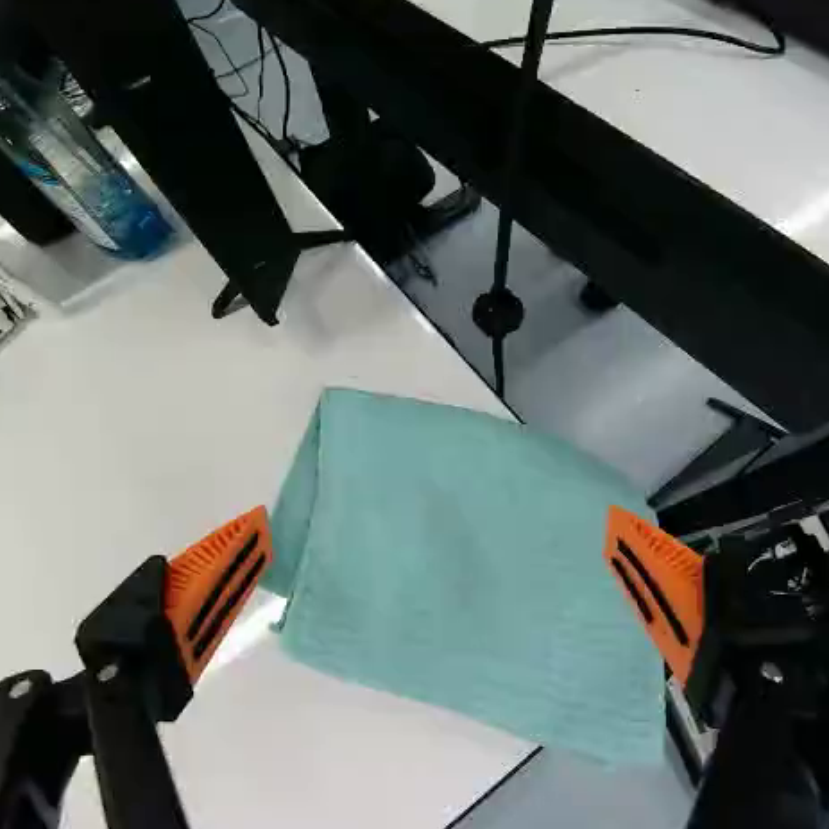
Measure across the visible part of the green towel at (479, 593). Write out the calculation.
True size ≈ 19.0 cm
Edge pixels: (442, 706), (533, 431)
Size in the image = sqrt((533 - 442)^2 + (706 - 431)^2) = 290 px
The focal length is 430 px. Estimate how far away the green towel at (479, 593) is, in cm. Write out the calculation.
Depth = focal length * true size / size in the image = 430 * 19.0 / 290 = 28.2 cm
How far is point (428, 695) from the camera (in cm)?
26.4
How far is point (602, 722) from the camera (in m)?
0.248
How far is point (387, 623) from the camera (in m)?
0.278
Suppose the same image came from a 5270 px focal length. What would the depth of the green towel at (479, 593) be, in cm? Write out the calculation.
Depth = focal length * true size / size in the image = 5270 * 19.0 / 290 = 345.3 cm
